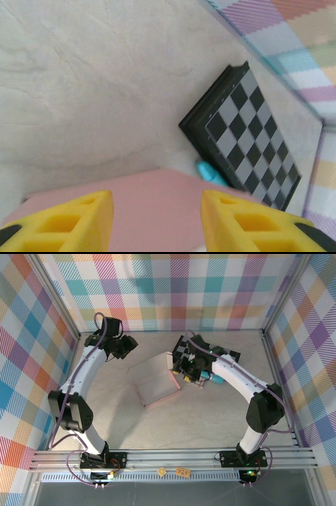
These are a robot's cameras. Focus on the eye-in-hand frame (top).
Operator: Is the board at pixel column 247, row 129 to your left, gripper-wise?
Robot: no
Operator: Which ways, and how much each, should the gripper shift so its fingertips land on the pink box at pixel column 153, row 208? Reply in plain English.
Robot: The pink box at pixel column 153, row 208 is 0.003 m to the left, 0.103 m down and 0.089 m forward.
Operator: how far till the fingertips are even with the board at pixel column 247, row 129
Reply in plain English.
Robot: 0.300 m in the pointing direction.
